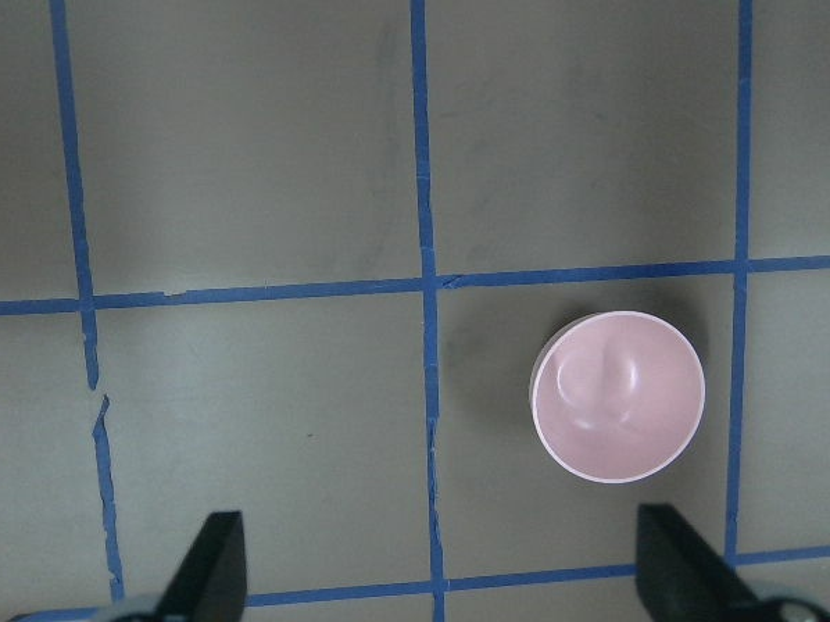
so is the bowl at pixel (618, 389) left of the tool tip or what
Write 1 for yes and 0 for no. 0
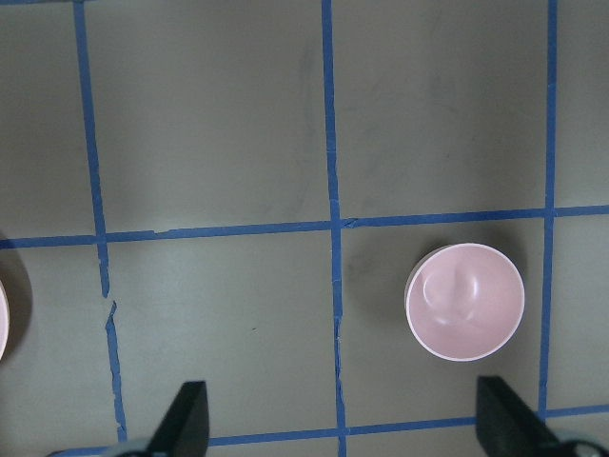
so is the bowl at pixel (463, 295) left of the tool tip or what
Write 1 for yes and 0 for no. 0
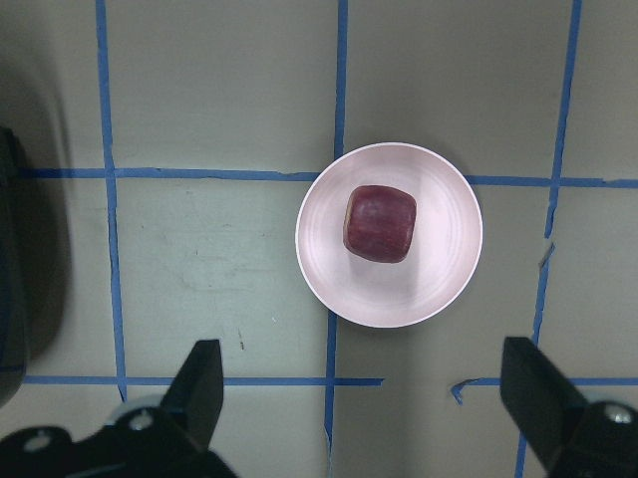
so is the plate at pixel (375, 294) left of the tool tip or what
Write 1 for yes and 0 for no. 0
